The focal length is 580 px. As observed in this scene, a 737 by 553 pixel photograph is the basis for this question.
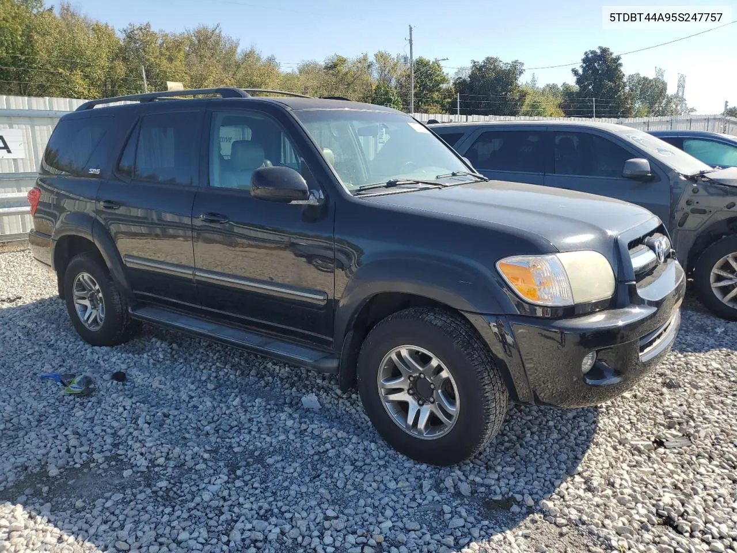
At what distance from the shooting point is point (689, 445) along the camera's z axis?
10.9 ft

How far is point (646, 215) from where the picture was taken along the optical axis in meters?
3.58

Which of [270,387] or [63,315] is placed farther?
[63,315]

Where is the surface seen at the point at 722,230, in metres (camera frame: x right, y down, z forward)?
(3.44, -0.44, 5.64)

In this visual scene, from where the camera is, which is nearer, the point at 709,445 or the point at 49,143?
the point at 709,445

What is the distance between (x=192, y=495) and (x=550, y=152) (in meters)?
5.19

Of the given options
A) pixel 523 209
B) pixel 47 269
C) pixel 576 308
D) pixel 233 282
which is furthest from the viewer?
pixel 47 269

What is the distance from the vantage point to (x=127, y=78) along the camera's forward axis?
3884 cm

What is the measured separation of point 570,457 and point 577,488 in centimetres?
29

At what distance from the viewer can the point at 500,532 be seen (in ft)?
8.70

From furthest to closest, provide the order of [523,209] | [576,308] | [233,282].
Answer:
[233,282] → [523,209] → [576,308]

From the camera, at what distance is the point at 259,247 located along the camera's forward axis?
3.62 metres

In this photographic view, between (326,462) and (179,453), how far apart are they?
845mm

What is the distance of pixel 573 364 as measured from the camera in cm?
269

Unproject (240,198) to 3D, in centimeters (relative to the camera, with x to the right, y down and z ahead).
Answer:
(-83, -51, 376)

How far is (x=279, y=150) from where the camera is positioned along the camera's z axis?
12.1 ft

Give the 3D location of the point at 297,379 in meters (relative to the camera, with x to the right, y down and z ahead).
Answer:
(-0.53, 0.77, 4.32)

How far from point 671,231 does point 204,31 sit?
49.6 m

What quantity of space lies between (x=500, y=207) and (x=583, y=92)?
65.1 m

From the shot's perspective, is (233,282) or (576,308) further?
(233,282)

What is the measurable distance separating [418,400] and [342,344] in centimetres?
55

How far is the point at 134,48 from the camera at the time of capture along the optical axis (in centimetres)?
4122

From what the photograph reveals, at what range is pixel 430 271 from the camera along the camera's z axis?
289cm
